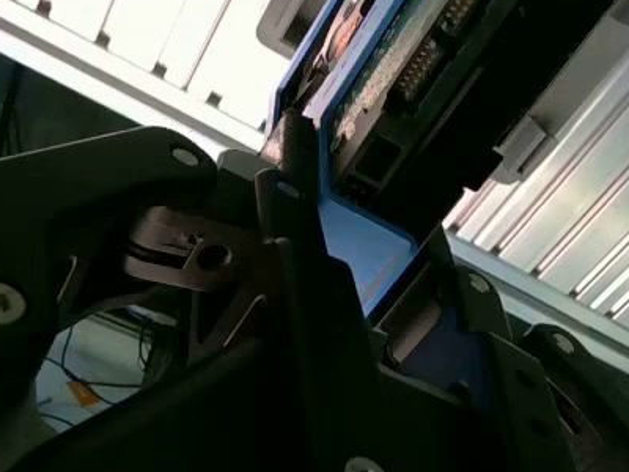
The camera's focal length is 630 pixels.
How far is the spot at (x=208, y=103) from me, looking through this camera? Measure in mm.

About 419 mm

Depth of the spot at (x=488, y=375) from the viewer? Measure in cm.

About 9.9 cm

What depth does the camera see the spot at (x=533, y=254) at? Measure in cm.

About 47.8 cm

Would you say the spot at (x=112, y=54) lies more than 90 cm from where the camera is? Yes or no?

No

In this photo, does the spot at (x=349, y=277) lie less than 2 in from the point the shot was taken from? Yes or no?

No

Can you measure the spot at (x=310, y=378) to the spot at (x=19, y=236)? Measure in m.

About 0.042 m

